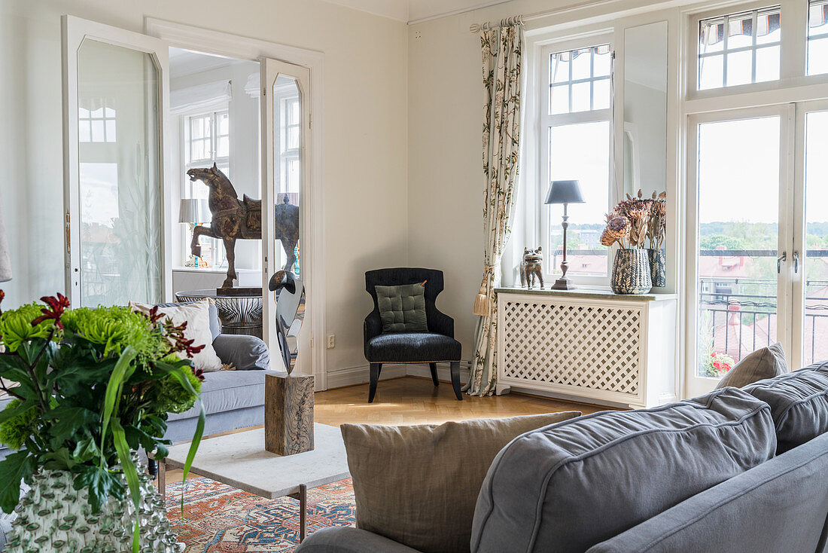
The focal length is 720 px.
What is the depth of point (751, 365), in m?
2.00
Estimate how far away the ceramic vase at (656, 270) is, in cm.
490.8
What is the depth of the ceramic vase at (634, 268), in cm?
475.0
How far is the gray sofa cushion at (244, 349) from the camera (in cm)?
396.3
